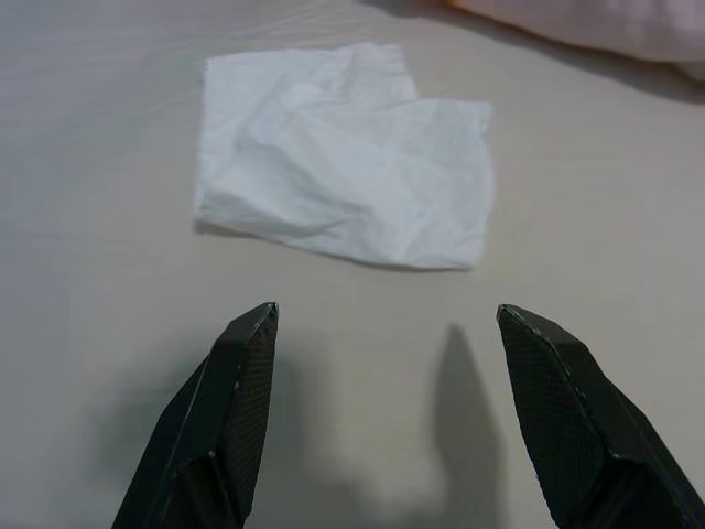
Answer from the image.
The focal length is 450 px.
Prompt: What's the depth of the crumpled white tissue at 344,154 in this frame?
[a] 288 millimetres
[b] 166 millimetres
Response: [b] 166 millimetres

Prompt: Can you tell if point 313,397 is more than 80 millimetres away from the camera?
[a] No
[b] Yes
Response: [b] Yes

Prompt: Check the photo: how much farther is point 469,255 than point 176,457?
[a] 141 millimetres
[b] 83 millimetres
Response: [b] 83 millimetres

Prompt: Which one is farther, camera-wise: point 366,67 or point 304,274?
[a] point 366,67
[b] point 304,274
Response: [a] point 366,67

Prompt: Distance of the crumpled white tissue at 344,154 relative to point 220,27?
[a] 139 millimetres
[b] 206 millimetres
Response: [a] 139 millimetres

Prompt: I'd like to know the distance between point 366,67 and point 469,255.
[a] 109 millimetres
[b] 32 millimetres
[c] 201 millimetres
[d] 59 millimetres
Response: [a] 109 millimetres

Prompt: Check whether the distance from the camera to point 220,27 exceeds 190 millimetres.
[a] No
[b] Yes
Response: [b] Yes

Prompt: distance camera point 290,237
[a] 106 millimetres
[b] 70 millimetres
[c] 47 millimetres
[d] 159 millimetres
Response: [d] 159 millimetres

